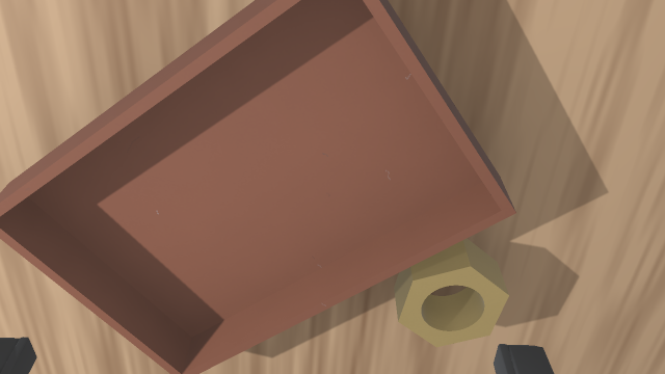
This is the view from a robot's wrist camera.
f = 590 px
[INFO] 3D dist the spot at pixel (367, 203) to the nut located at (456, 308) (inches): 2.1
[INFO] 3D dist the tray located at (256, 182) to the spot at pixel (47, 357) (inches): 4.8
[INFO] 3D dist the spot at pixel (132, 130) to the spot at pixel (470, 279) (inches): 4.4
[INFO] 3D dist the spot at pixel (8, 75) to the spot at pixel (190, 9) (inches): 2.3
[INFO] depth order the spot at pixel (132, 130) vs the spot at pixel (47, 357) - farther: spot at pixel (47, 357)
